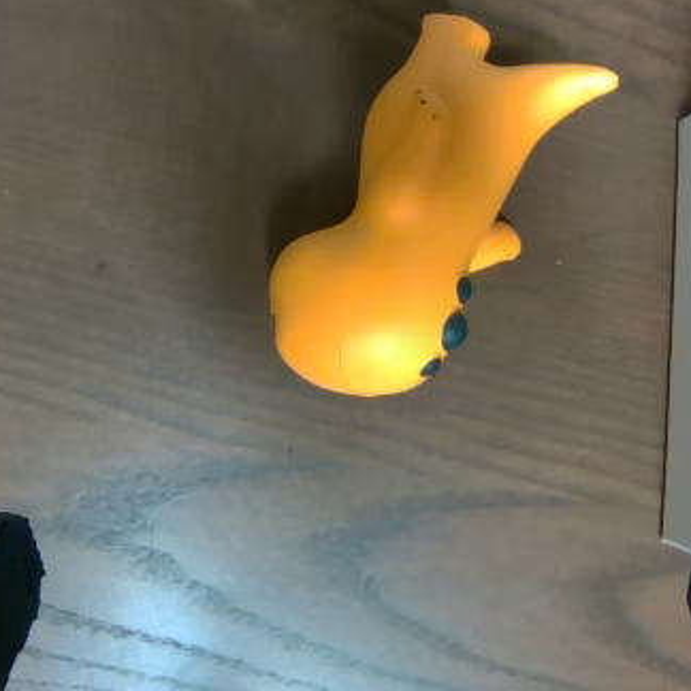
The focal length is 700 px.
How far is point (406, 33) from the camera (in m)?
0.298
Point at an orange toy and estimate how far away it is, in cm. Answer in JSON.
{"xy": [372, 286], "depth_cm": 22.2}
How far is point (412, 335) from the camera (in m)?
0.223
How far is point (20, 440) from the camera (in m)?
0.264
